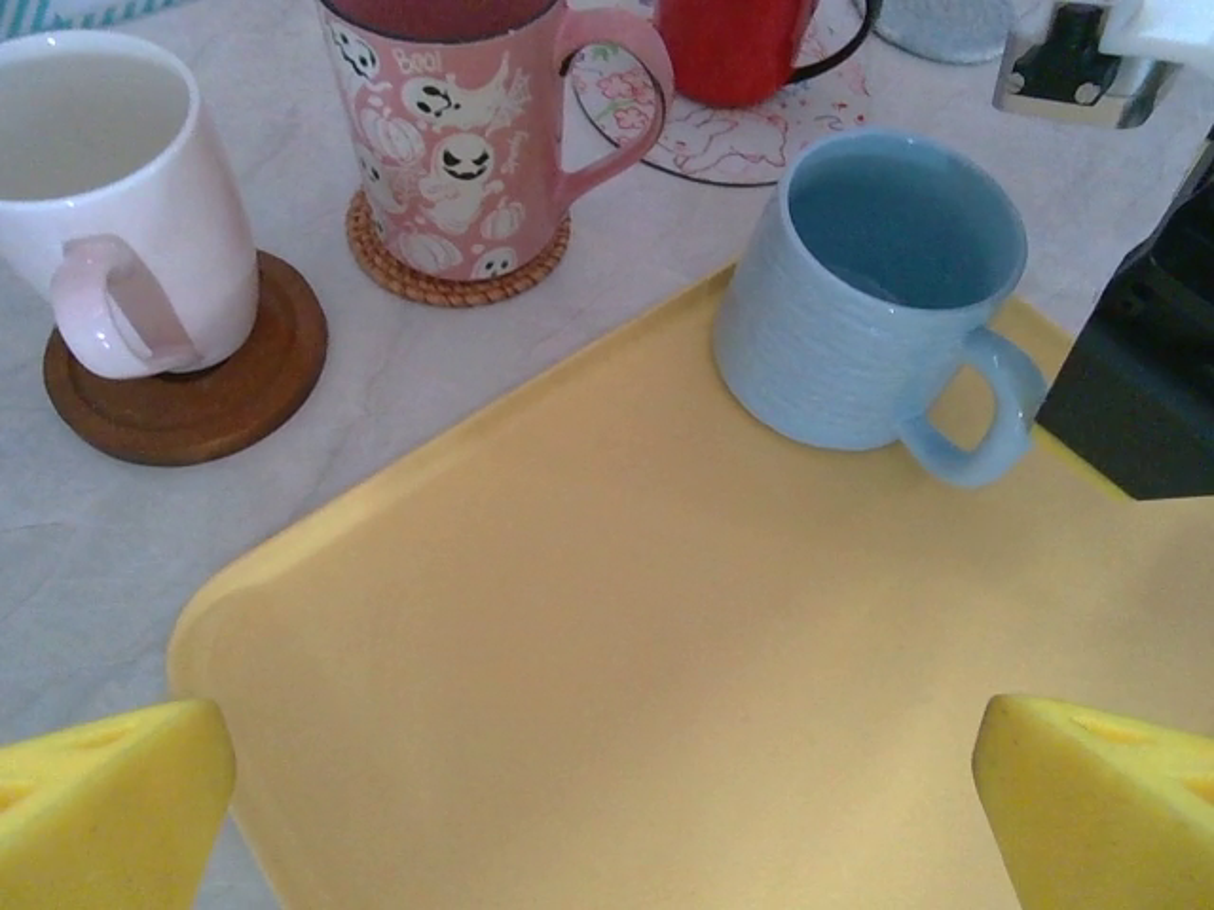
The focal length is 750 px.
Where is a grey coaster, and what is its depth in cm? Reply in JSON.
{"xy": [938, 29], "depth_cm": 46.7}
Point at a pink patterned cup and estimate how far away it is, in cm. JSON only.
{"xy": [458, 118], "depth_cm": 25.8}
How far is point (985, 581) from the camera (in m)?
0.290
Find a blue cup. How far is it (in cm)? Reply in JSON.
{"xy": [886, 251], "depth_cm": 32.5}
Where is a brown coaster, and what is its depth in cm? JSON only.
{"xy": [175, 418], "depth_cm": 29.2}
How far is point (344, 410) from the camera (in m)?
0.310
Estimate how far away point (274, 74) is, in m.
0.410
